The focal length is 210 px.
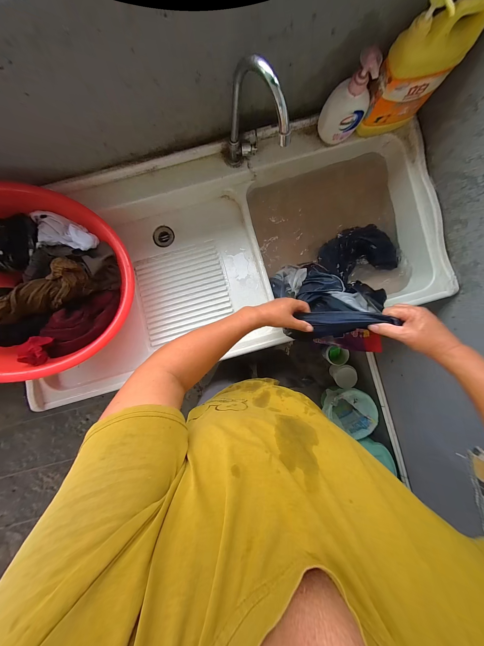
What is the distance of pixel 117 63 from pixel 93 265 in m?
0.383

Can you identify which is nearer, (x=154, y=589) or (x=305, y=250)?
(x=154, y=589)

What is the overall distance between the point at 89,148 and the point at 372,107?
671 mm

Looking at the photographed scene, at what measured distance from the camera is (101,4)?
287mm

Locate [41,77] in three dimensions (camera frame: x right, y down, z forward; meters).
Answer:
(-0.331, -0.404, 0.350)

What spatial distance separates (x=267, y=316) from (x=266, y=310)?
0.057ft

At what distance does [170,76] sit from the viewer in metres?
0.395

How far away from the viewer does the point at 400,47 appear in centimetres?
40.5

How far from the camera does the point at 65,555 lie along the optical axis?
0.440 ft

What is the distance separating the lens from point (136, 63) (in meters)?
0.364

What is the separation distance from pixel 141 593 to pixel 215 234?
0.692 meters

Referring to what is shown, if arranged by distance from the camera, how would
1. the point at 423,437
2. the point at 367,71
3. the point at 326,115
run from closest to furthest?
the point at 367,71
the point at 326,115
the point at 423,437

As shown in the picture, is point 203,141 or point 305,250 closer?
point 203,141

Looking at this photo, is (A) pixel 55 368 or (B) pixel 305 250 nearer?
(A) pixel 55 368

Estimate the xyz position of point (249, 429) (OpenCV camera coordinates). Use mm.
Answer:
(8, 125, 250)

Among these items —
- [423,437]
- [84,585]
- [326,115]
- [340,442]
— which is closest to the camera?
[84,585]

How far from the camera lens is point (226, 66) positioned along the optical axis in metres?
0.399

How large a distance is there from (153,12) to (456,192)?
2.303 ft

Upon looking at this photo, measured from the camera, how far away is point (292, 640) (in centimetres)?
13.0

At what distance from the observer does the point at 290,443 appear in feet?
0.796

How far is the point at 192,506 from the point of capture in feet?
0.561

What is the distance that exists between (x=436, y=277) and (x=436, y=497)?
1.010 metres

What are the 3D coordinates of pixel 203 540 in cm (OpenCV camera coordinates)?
(-2.8, 15.5, 15.2)
